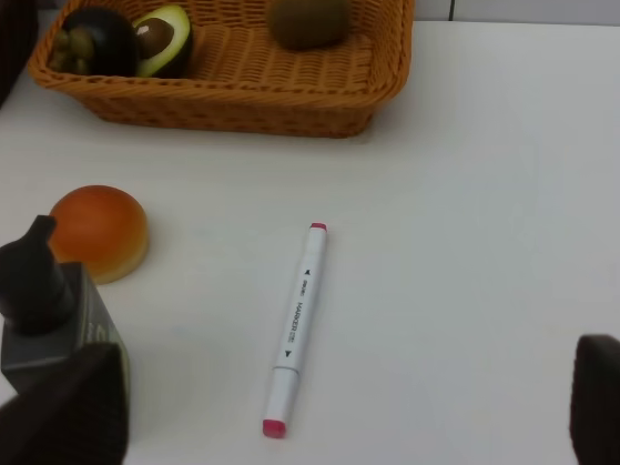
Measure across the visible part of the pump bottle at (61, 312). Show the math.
Actual size ≈ 5.4 cm
Opposite edges: (1, 341), (99, 295)
Size in pixels = √((99 − 1)² + (341 − 295)²) = 108 px
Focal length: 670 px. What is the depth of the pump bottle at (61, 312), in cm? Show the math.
Distance = focal length × actual size / size in pixels = 670 × 5.4 / 108 = 33.5 cm
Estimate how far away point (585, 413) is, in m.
0.11
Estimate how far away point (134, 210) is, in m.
0.46
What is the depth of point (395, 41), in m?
0.55
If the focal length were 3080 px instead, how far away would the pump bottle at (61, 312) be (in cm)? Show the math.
Distance = focal length × actual size / size in pixels = 3080 × 5.4 / 108 = 154.0 cm
